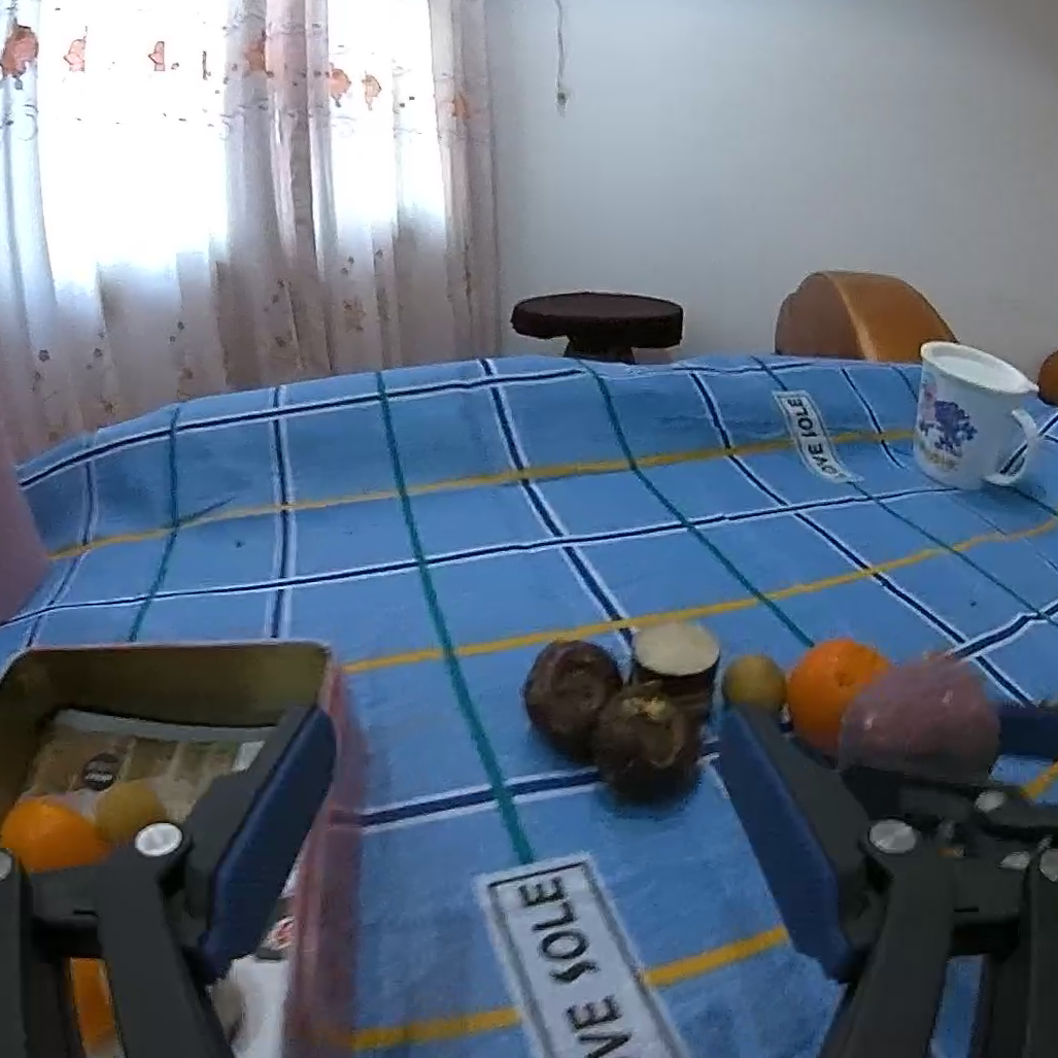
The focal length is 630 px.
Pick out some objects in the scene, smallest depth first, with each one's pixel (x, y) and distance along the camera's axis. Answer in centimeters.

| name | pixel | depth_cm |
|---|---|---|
| small yellow-green fruit | [121, 811] | 16.4 |
| dark brown mushroom | [647, 747] | 19.3 |
| orange fruit | [822, 685] | 20.1 |
| dark brown mushroom | [567, 688] | 21.7 |
| small yellow-green fruit | [756, 680] | 22.2 |
| white mug | [969, 415] | 37.9 |
| brown leather chair | [837, 314] | 133.2 |
| dark round stool | [605, 327] | 198.0 |

